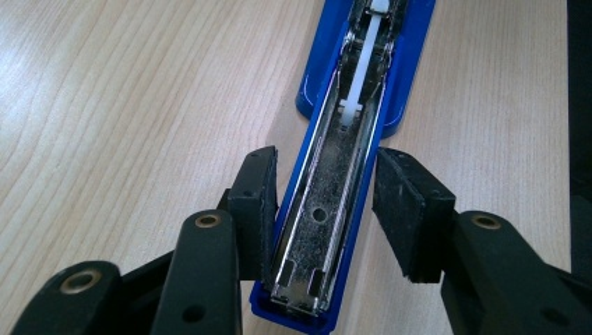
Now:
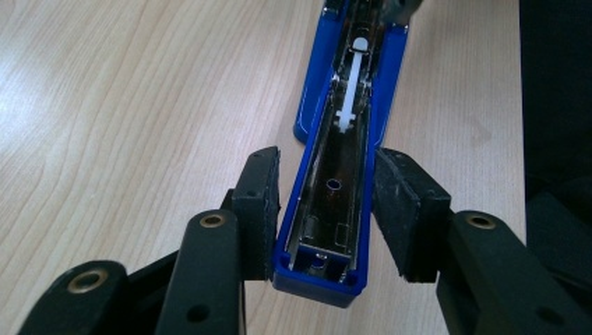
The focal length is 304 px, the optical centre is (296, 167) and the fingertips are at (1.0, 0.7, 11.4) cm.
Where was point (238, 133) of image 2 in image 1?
[231, 103]
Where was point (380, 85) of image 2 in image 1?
[398, 63]
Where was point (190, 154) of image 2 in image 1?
[173, 125]
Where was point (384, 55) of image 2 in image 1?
[407, 21]
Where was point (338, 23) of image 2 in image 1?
out of view
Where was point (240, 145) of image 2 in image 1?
[233, 118]
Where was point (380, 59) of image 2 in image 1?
[403, 25]
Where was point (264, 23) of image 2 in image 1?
out of view
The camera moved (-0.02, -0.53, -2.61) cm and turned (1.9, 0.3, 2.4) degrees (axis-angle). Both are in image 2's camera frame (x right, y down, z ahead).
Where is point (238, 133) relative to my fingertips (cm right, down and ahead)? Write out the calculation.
In image 1: (231, 103)
Lens distortion: small
Corrected for the turn = (231, 103) rotated by (-1.9, -0.3, -2.4) degrees = (227, 116)
Parallax in y = 116 - 133 = -17 px
Pixels from centre = 116 - 167 = -51 px
Depth = (focal length * move down - pixels from centre * move ahead) / parallax = (304 * (-0.53) - (-51) * (-2.61)) / (-17) = (-161.12 - 133.11) / (-17) = -294.23 / (-17) = 17.3 cm
Right of the camera = (x - centre x) * depth / focal length = (238 - 296) * 17.3 / 304 = -3.3 cm
Down from the camera = (y - centre y) * depth / focal length = (133 - 167) * 17.3 / 304 = -1.9 cm
From the fingertips = (right, down, depth) - fingertips = (-3.3, -1.9, 17.3) - (1.0, 0.7, 11.4) = (-4.3, -2.6, 5.9) cm
Between the fingers? no
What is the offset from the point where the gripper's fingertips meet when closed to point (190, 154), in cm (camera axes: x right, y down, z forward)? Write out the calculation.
In image 1: (173, 125)
Lens distortion: small
Corrected for the turn = (173, 125) rotated by (-1.9, -0.3, -2.4) degrees = (170, 140)
Parallax in x = 170 - 190 = -20 px
Pixels from centre = 170 - 296 = -126 px
Depth = (focal length * move right - pixels from centre * move ahead) / parallax = (304 * (-0.02) - (-126) * (-2.61)) / (-20) = (-6.08 - 328.86) / (-20) = -334.94 / (-20) = 16.7 cm
Right of the camera = (x - centre x) * depth / focal length = (190 - 296) * 16.7 / 304 = -5.8 cm
Down from the camera = (y - centre y) * depth / focal length = (154 - 167) * 16.7 / 304 = -0.7 cm
From the fingertips = (right, down, depth) - fingertips = (-5.8, -0.7, 16.7) - (1.0, 0.7, 11.4) = (-6.8, -1.4, 5.3) cm
Between the fingers? no
